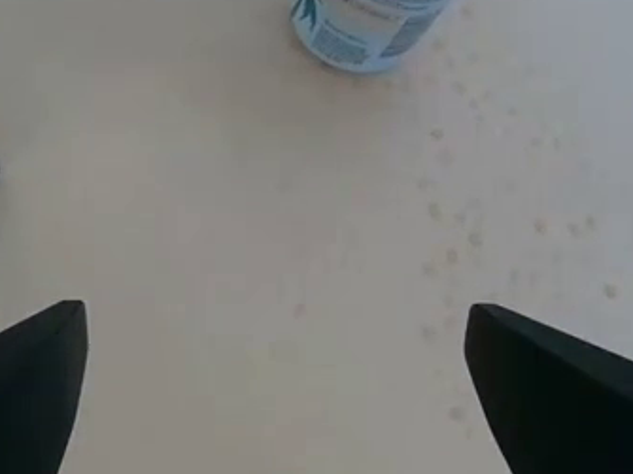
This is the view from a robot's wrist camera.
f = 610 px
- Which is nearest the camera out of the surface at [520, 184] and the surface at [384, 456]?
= surface at [384, 456]
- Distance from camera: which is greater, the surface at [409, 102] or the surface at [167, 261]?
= surface at [409, 102]
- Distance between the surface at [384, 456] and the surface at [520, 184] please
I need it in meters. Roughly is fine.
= 0.12
